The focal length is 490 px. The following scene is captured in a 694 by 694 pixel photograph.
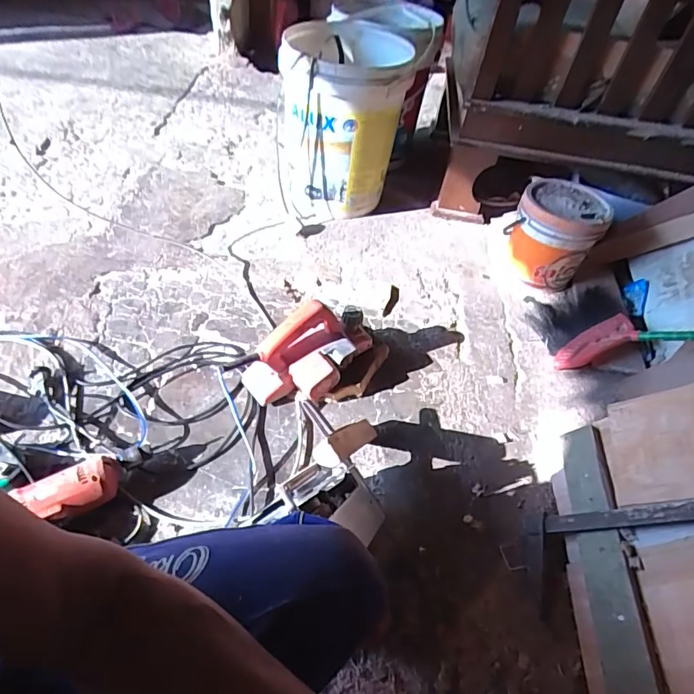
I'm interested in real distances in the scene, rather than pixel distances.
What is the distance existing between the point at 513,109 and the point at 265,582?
124.7cm

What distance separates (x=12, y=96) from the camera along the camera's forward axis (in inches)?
63.32

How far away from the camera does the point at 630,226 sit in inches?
51.88

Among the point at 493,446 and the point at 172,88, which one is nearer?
the point at 493,446

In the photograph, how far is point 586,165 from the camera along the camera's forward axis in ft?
4.363

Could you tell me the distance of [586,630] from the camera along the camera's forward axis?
25.59 inches

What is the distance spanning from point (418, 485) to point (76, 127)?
4.879ft

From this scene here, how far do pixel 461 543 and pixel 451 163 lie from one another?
1.026 metres

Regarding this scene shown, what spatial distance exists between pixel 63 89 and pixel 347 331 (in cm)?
140.3

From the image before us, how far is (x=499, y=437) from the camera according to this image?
0.917m

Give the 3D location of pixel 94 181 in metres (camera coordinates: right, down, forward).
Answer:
(-0.675, -0.432, 1.327)

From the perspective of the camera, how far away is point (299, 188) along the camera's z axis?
4.476ft

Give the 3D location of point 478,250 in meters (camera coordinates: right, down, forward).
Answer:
(0.351, -0.250, 1.367)

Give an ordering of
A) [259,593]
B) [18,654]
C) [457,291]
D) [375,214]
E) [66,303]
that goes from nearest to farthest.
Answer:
[18,654]
[259,593]
[66,303]
[457,291]
[375,214]

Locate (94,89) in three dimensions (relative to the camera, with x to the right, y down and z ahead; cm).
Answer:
(-82.1, -82.3, 164.7)

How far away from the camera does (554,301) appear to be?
123.0 centimetres

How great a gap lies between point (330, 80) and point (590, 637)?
1.147m

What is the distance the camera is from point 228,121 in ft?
5.742

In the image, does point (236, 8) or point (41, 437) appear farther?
point (236, 8)

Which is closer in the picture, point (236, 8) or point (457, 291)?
point (457, 291)

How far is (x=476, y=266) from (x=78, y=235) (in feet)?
3.216

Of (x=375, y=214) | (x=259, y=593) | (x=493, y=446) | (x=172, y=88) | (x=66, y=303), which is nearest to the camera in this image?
(x=259, y=593)

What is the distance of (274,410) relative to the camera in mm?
884
